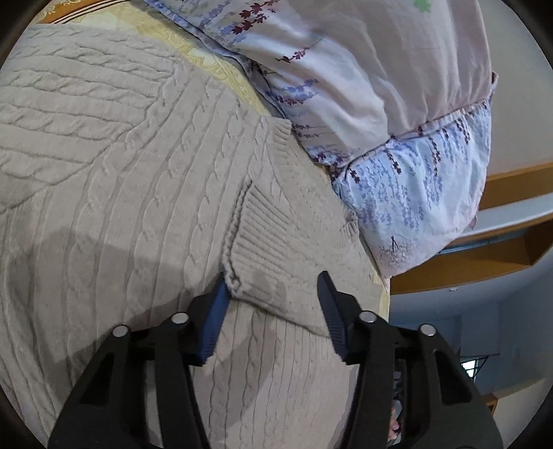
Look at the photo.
In camera coordinates, the ribbed cuff at (258, 242) has a depth of 6 inches.
Of the point at (411, 261) and the point at (322, 349), the one sitting further away is the point at (411, 261).
The front-to-back separation from the point at (273, 202) back to the point at (342, 172) is 5 inches.
From the viewpoint of this photo, the point at (146, 189) is 3 inches away.
